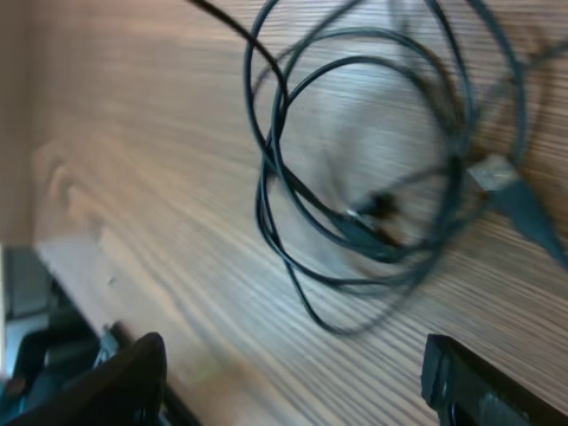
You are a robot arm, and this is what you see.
Question: Please tell me the depth of pixel (66,372) as seen from the camera. Answer in a sentence.
Answer: Pixel (66,372) sits about 214.8 centimetres away.

Question: From the camera's point of view, is pixel (247,70) or pixel (179,168) farther away? Tell me briefly.
Answer: pixel (179,168)

Question: How far is pixel (424,294) from pixel (295,221)? Answer in a sentence.
Answer: It's about 9.9 centimetres.

Question: How far away from the viewer does pixel (410,44) sit? Answer in a sentence.
Answer: That's 19.4 centimetres.

Question: What's the camera's distance to pixel (424,294)? Answer in a sentence.
Answer: The camera is 20.3 centimetres from pixel (424,294).

